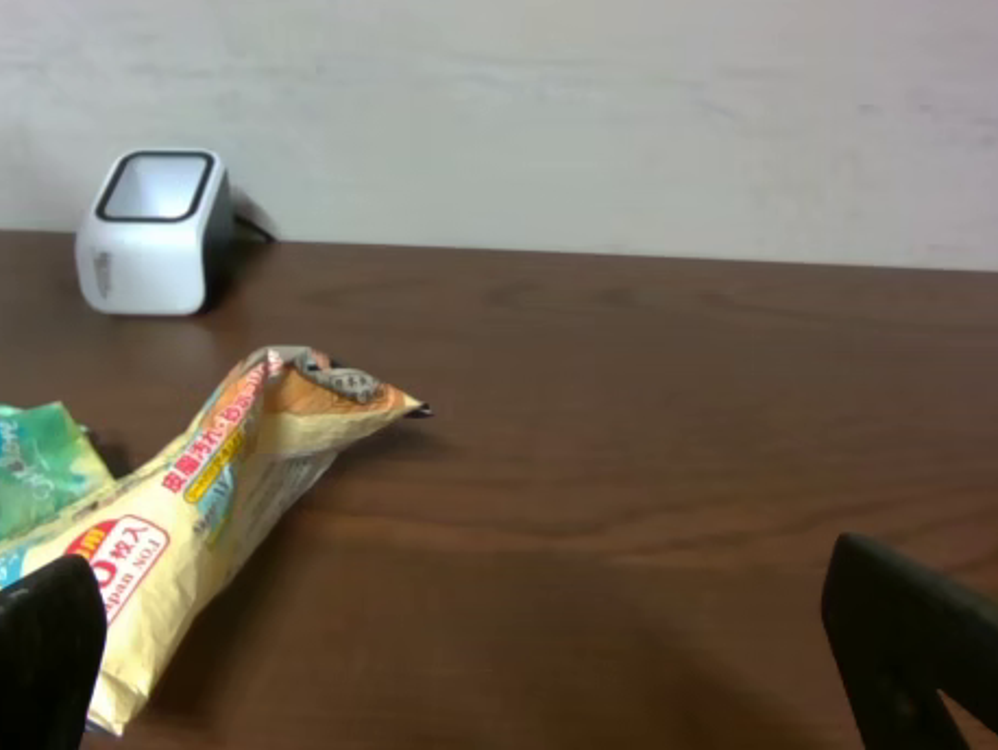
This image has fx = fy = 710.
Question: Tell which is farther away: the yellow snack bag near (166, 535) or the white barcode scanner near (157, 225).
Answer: The white barcode scanner.

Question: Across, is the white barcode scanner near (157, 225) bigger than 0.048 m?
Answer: Yes.

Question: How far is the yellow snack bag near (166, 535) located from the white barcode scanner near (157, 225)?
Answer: Approximately 0.300 m.

